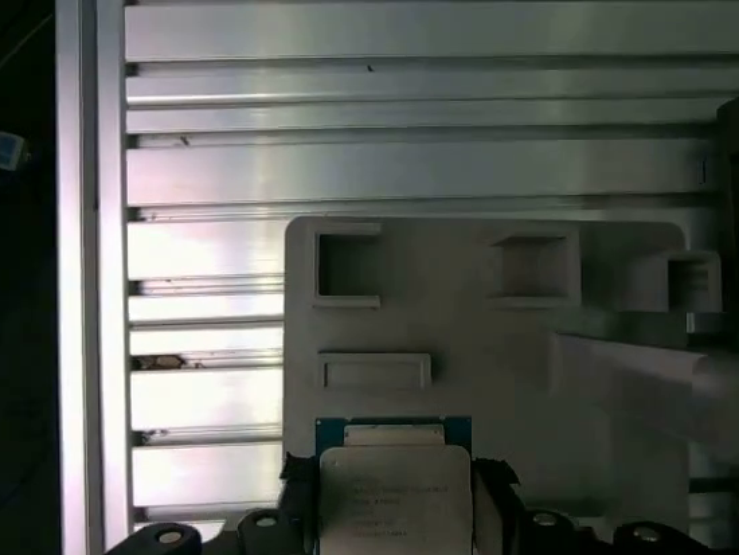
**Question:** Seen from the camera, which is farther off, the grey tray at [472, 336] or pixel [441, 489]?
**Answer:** The grey tray at [472, 336]

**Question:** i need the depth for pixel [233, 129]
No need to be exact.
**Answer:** 288 mm

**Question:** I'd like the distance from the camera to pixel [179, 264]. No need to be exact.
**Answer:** 283 mm

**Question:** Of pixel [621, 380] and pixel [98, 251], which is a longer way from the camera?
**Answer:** Pixel [98, 251]

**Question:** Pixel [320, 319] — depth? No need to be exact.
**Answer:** 279 mm

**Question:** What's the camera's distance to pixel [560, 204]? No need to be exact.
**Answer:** 296 mm

